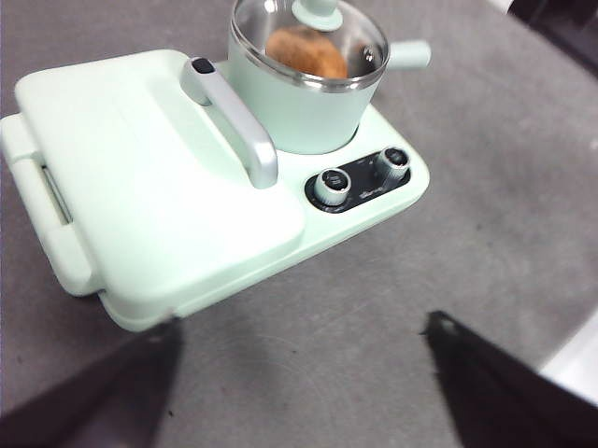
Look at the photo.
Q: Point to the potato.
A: (x=306, y=51)
